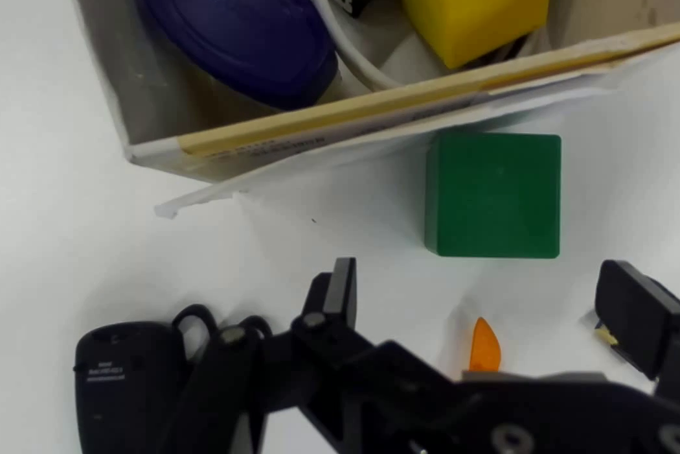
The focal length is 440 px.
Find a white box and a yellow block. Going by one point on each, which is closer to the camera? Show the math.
White box: at (394, 109), depth ~ 13.2 cm
Yellow block: at (478, 20), depth ~ 18.2 cm
Comparison: 13.2 < 18.2
Answer: white box
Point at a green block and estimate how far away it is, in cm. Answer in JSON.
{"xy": [498, 194], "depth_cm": 17.4}
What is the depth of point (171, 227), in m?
0.220
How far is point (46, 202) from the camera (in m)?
0.218
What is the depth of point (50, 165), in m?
0.219
